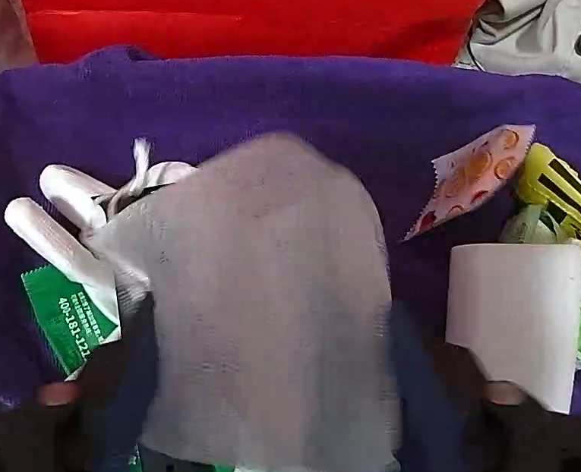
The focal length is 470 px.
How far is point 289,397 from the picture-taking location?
0.128 metres

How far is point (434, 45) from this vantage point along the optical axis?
0.223 m

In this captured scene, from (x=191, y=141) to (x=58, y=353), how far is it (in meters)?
0.108

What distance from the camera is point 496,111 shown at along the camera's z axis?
0.241 metres

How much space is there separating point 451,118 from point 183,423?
0.201 metres

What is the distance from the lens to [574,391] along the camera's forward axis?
0.193 meters

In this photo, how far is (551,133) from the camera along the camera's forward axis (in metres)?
0.246

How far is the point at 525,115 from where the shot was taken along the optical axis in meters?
0.245

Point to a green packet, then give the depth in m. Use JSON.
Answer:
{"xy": [68, 318], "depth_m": 0.157}

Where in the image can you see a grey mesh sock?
(266, 280)

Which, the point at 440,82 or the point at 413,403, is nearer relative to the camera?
the point at 413,403

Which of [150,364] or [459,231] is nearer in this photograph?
[150,364]

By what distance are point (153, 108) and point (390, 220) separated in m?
0.119

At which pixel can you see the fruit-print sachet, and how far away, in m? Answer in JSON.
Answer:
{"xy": [478, 174], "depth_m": 0.198}

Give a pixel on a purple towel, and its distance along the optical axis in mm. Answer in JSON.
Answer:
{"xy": [334, 105], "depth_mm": 217}

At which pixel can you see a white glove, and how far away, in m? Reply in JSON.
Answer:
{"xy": [61, 204], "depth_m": 0.162}

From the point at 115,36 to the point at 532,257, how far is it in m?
0.197

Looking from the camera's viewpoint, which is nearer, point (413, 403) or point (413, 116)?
point (413, 403)

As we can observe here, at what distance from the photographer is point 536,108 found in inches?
9.57

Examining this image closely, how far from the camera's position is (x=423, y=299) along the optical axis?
202 millimetres

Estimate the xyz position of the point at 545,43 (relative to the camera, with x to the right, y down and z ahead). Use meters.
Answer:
(0.158, -0.114, 0.238)

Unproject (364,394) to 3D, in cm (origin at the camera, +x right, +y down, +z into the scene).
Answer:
(2.1, 4.6, 12.8)
